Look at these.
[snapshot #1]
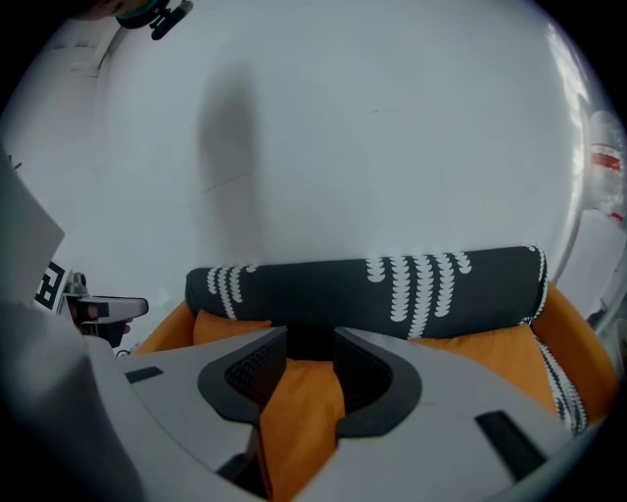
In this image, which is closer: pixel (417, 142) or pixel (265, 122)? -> Pixel (417, 142)
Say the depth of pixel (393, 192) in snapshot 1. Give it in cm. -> About 30.1 centimetres
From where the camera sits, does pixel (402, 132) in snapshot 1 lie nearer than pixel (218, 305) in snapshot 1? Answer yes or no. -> Yes
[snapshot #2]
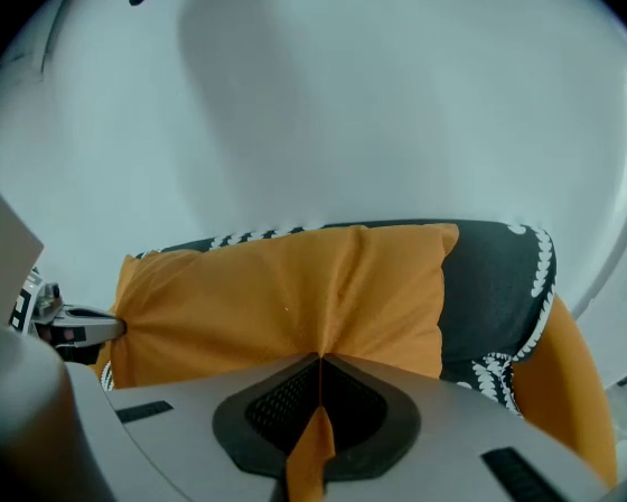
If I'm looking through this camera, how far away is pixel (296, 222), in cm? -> About 34.8 centimetres
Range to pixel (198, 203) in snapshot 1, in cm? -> About 42.0 centimetres
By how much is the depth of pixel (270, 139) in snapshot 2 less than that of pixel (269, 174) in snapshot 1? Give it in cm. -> 6.9 centimetres
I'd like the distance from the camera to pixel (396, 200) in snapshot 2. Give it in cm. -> About 26.5 centimetres
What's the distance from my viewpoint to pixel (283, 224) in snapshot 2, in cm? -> About 35.9 centimetres
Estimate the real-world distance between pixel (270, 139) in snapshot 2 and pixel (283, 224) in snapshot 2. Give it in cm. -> About 16.6 centimetres
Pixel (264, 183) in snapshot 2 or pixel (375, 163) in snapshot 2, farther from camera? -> Pixel (264, 183) in snapshot 2
